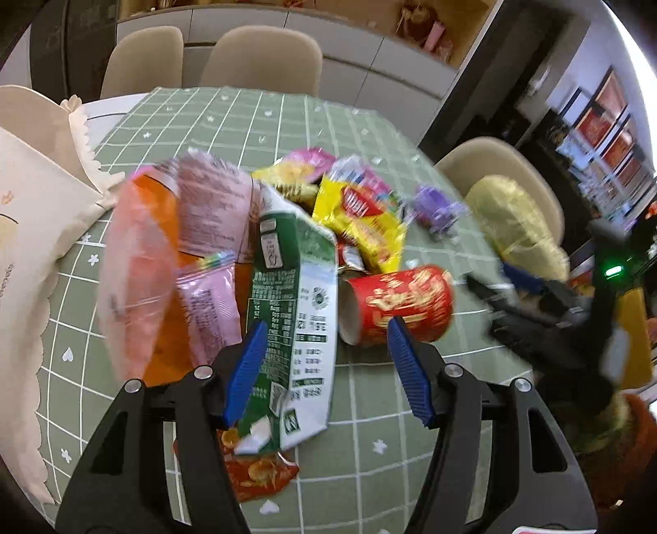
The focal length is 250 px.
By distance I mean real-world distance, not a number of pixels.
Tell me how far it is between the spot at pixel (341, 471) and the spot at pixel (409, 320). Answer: About 13 cm
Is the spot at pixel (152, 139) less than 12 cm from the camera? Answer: No
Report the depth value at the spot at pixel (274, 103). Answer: About 41 cm
